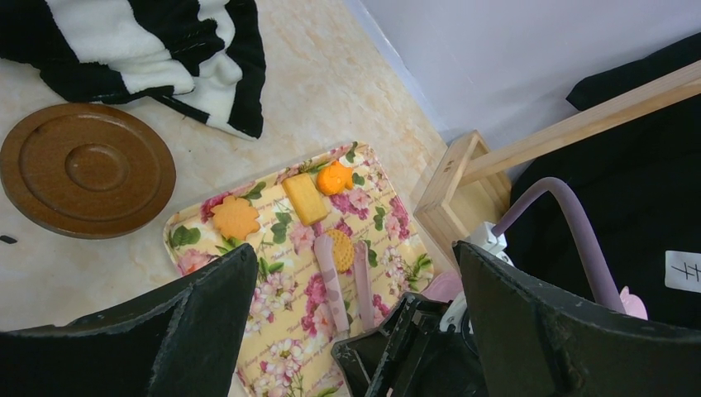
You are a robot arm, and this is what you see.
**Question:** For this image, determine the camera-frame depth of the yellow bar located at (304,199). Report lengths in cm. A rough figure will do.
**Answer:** 39 centimetres or so.

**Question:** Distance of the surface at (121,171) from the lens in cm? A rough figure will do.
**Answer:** Depth: 28 centimetres.

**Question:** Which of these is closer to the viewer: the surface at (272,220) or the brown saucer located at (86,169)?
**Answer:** The brown saucer located at (86,169) is in front.

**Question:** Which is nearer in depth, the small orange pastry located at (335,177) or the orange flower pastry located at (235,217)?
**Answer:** I'd say the orange flower pastry.

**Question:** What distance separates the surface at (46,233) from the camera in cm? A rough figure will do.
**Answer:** About 25 centimetres from the camera.

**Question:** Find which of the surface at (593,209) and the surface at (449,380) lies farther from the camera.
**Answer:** The surface at (593,209) is the farther one.

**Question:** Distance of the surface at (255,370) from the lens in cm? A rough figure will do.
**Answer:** It's 31 centimetres away.

